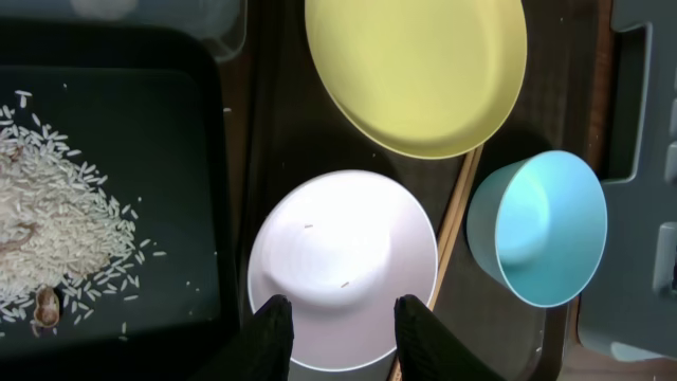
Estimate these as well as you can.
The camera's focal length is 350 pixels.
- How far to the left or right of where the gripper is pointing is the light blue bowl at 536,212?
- right by 175 mm
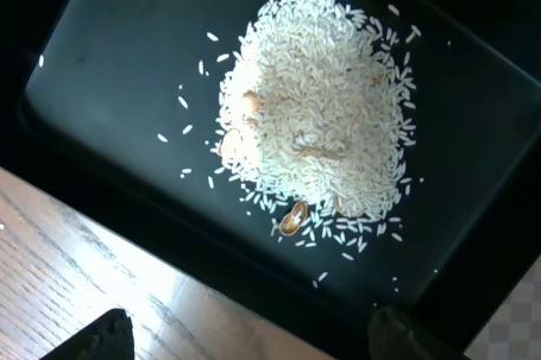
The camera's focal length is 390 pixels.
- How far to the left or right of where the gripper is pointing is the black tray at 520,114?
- right by 148 mm
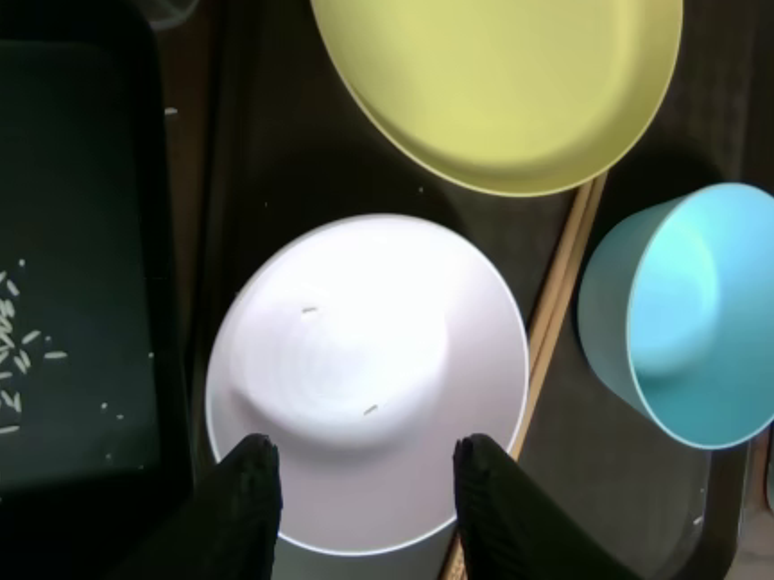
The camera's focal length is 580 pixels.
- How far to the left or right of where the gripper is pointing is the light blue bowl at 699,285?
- right by 177 mm
